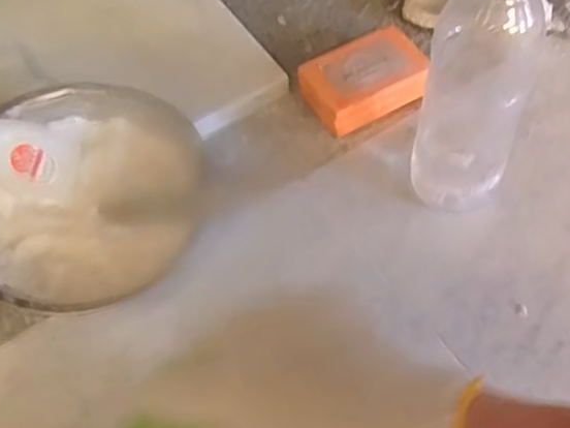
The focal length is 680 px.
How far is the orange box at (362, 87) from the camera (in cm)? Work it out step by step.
Edge pixels: (309, 106), (422, 52)
Actual size ≈ 9.9 cm
Apparent size = √((422 − 309)² + (106 − 52)²) = 125 px
Depth = focal length × actual size ÷ apparent size = 680 × 9.9 ÷ 125 = 53.9 cm
